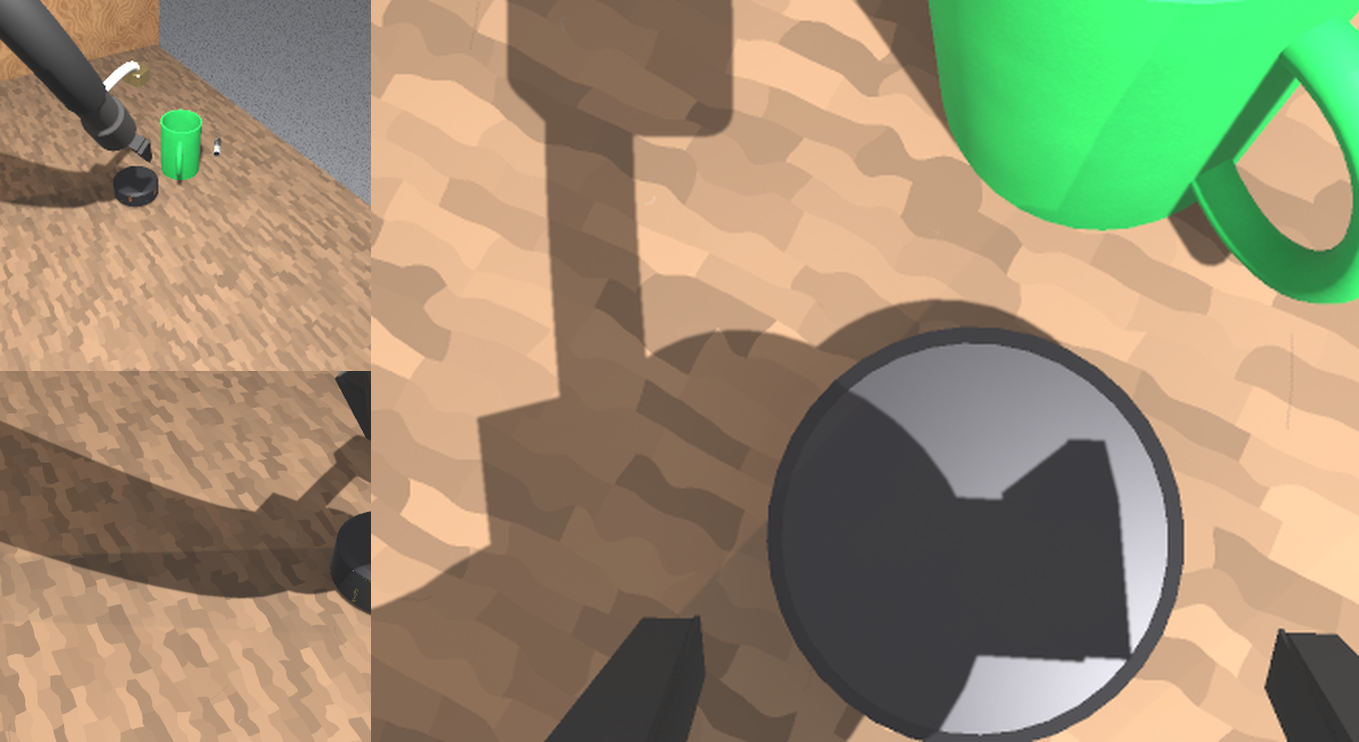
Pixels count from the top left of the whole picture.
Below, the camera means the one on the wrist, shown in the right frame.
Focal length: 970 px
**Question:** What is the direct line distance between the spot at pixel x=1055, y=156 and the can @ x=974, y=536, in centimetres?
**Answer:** Around 7.6 centimetres.

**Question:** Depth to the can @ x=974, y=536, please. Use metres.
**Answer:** Roughly 0.192 metres.

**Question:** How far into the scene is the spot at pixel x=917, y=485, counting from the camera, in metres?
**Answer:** It's roughly 0.195 metres from the lens.

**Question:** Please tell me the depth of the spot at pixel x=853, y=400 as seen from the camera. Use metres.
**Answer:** Roughly 0.198 metres from the viewpoint.

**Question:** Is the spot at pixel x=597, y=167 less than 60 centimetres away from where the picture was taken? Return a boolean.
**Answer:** True

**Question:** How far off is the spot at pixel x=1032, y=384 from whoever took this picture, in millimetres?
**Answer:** I'd say 194 millimetres.

